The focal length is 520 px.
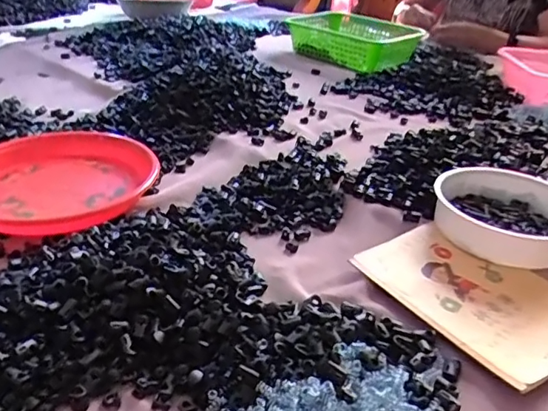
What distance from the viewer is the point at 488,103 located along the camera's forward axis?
1.01 m

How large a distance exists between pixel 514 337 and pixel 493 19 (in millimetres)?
1250

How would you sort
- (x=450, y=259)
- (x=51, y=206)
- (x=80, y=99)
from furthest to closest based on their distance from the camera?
1. (x=80, y=99)
2. (x=51, y=206)
3. (x=450, y=259)

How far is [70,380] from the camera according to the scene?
1.321ft

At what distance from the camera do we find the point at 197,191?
0.69m

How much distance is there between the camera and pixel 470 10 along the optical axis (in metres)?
1.43

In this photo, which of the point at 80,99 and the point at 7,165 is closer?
the point at 7,165

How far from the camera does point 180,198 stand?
67.4 cm

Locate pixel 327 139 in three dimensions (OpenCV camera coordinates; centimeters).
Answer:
(8.3, -10.3, 81.3)

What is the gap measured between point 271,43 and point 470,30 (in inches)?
21.10

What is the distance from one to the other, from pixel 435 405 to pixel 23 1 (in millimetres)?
1585

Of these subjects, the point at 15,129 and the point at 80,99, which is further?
the point at 80,99

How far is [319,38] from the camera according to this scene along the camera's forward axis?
1.17 metres

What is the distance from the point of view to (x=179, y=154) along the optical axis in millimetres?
786

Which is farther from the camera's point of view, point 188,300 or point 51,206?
point 51,206

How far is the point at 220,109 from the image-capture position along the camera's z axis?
33.68 inches

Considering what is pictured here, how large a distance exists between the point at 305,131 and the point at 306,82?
251 millimetres

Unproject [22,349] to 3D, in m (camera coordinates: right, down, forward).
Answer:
(-0.193, 0.111, 0.394)

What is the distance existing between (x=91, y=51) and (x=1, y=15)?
0.44 m

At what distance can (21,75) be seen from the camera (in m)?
1.09

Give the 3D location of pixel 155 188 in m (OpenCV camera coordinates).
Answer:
(-0.160, -0.023, 0.698)

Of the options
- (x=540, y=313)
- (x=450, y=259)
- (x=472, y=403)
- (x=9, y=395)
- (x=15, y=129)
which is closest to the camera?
(x=9, y=395)

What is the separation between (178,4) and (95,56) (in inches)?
14.26
